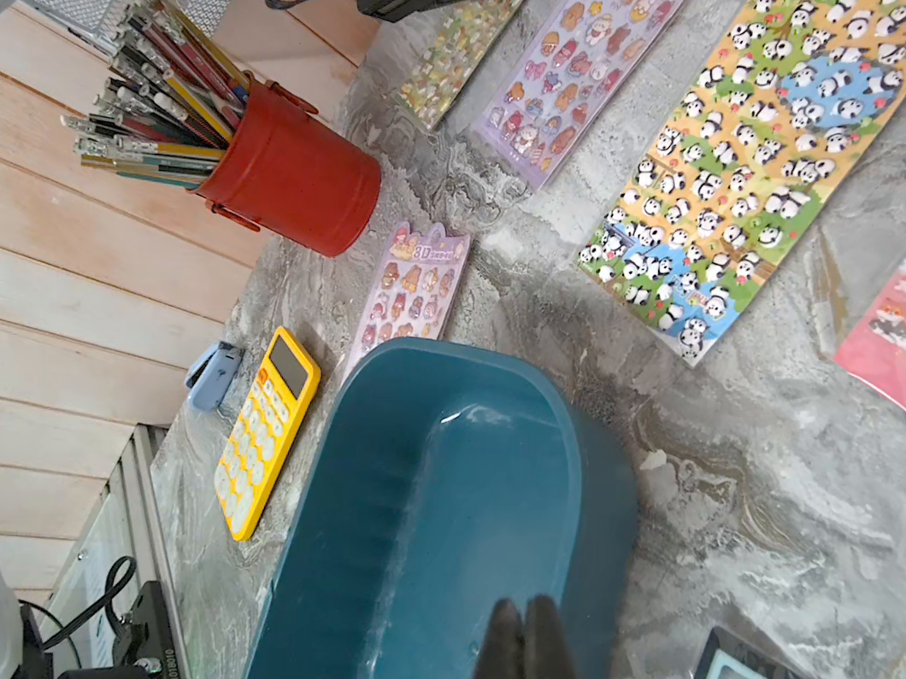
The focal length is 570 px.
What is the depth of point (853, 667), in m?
0.184
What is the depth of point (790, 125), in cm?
25.7
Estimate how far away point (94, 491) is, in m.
0.685
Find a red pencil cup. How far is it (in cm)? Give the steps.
Position in the image: (297, 181)
Edge pixels: (269, 229), (324, 124)
Apparent size = sqrt((324 - 269)^2 + (229 - 124)^2) = 119 px
Real size ≈ 8.7 cm
Depth = focal length * real size / apparent size = 570 * 8.7 / 119 = 41.7 cm
